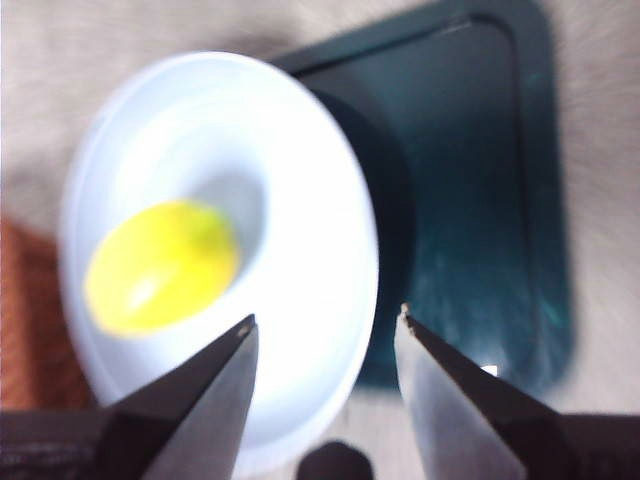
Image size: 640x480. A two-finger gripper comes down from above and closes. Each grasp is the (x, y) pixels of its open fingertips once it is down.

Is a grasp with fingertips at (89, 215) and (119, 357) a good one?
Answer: No

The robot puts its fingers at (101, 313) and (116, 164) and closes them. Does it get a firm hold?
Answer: No

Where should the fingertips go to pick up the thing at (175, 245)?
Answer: [[125, 213], [236, 326]]

